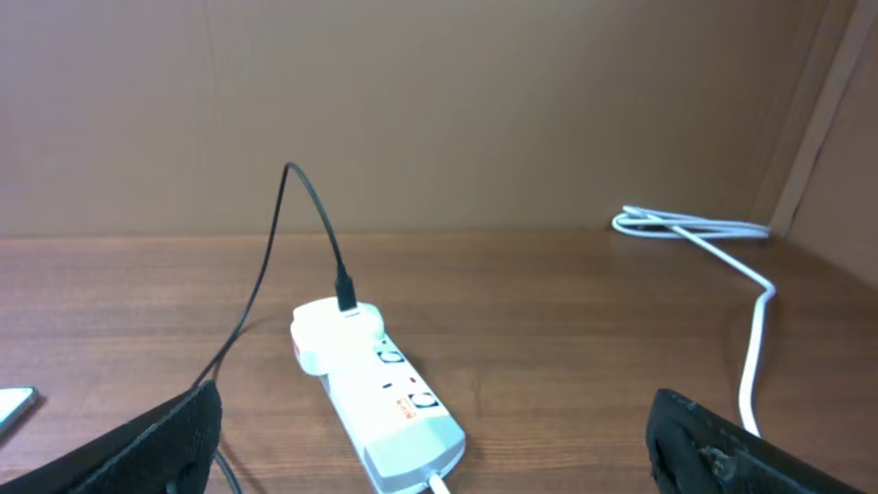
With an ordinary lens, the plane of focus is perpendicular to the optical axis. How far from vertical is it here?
26°

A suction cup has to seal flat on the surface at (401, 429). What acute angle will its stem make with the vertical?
1°

